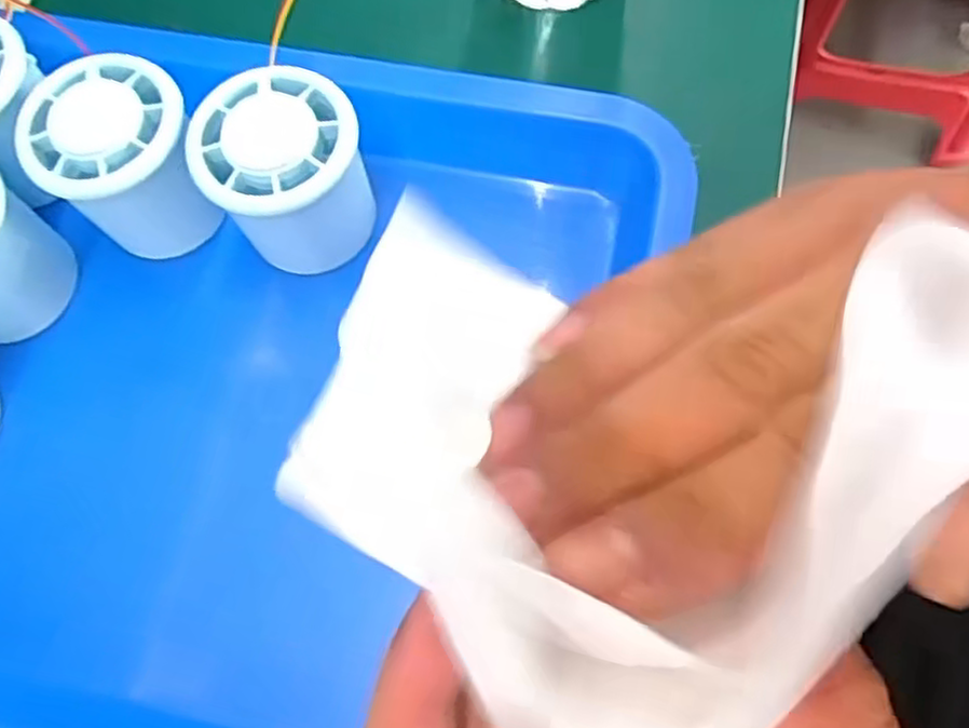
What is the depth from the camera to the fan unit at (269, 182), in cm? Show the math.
Edges: (285, 65), (286, 272)
Real size parallel to the image plane ≈ 7.6 cm
Apparent size = √((286 − 285)² + (272 − 65)²) = 207 px
Focal length ≈ 760 px
Depth = focal length × real size / apparent size = 760 × 7.6 / 207 = 27.9 cm
